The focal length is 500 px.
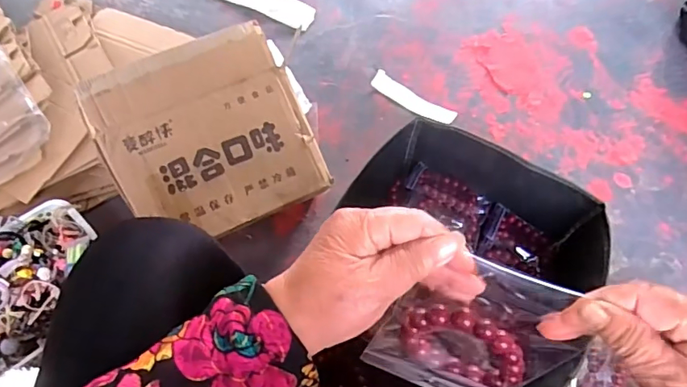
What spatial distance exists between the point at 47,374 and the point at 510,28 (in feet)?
3.49

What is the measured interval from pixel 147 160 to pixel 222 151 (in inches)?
4.03

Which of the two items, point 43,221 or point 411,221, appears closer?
point 411,221

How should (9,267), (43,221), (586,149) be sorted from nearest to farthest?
1. (9,267)
2. (43,221)
3. (586,149)

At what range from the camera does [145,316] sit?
0.34 m

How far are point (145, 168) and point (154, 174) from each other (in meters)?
0.01

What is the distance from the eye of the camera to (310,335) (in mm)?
269

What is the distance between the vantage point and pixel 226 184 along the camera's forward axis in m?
0.70

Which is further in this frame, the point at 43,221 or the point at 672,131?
the point at 672,131

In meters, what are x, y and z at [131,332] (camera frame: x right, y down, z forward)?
(-0.147, 0.096, 0.334)

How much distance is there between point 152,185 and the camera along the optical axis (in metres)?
0.67

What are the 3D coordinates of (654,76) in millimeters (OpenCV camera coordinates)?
(618, -231, 1073)

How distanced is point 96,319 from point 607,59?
1.08 meters

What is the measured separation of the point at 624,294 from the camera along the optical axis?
280mm

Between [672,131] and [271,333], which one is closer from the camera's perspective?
[271,333]

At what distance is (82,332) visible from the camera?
0.33 metres

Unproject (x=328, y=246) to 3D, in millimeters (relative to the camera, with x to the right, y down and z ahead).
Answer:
(-9, 29, 271)

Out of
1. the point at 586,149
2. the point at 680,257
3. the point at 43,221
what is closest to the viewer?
the point at 43,221

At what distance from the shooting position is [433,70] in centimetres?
103.5

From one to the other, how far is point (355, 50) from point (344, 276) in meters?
0.85

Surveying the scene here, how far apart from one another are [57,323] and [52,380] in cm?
3.7

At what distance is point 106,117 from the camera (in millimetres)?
664

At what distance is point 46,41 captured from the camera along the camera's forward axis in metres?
0.91
